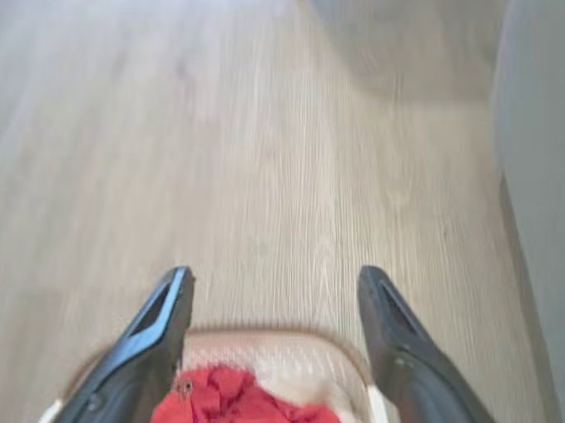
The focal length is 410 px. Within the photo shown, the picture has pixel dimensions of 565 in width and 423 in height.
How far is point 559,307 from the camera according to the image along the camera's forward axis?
11.85 inches

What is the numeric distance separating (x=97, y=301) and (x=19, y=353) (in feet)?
0.46

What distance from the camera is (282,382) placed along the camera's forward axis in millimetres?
413

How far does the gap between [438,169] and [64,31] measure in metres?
1.05

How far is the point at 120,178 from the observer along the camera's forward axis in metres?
0.74

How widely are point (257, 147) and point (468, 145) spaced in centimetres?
32.0

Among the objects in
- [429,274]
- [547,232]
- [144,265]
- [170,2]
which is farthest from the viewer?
[170,2]

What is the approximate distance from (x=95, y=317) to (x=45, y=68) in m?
0.74

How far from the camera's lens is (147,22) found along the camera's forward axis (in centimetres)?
98.3

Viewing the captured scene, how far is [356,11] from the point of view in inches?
30.88

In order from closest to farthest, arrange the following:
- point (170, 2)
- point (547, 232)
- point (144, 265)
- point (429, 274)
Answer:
point (547, 232) → point (429, 274) → point (144, 265) → point (170, 2)

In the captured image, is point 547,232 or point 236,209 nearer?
point 547,232

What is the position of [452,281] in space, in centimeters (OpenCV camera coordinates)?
(20.0, 8.3, 49.0)

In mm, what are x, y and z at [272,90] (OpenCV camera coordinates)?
(-18, -219, 742)

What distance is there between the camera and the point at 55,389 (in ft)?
1.82

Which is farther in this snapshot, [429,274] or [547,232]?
[429,274]

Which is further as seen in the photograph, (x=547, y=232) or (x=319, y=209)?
(x=319, y=209)

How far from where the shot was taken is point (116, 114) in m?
0.84

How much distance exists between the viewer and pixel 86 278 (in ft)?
2.11

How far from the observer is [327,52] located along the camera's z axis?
750mm

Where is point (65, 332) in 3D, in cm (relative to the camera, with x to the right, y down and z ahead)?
(-32.5, 18.1, 60.2)

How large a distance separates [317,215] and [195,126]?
315 mm

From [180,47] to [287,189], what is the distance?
0.48m
